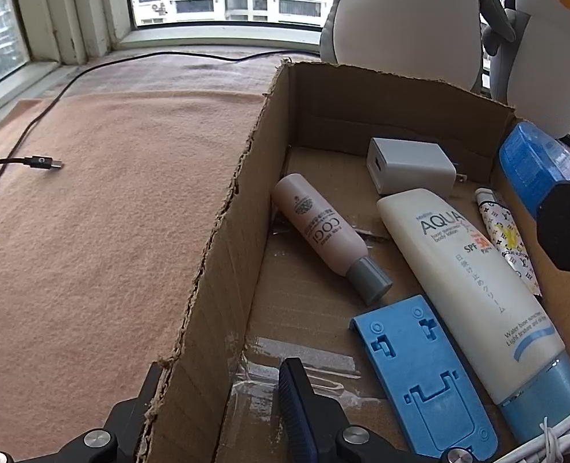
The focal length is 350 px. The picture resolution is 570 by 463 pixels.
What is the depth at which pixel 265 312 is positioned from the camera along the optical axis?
0.146m

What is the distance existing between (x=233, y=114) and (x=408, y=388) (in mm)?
235

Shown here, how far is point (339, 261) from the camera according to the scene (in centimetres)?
15.2

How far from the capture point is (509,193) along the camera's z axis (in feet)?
0.674

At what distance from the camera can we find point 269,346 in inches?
5.28

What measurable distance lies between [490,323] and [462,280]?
0.074ft

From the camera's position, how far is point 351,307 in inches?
5.95

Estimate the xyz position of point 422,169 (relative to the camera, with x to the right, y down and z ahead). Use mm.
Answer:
(79, -37, 191)

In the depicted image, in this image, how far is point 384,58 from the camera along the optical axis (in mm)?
305

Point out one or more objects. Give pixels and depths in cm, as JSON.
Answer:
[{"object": "blue plastic stand", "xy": [423, 381], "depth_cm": 12.0}, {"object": "pink lotion tube", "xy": [325, 234], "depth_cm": 15.6}]

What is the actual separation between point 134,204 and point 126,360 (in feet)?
0.321

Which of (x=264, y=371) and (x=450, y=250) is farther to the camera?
(x=450, y=250)

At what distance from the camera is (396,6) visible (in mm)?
273

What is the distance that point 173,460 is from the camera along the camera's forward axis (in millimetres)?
65

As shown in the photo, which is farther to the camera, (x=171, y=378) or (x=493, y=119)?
(x=493, y=119)

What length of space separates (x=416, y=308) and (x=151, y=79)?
34.6cm

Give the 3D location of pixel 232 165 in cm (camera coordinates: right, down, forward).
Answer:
(-3.2, -4.3, 22.3)

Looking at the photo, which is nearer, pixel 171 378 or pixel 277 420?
pixel 171 378
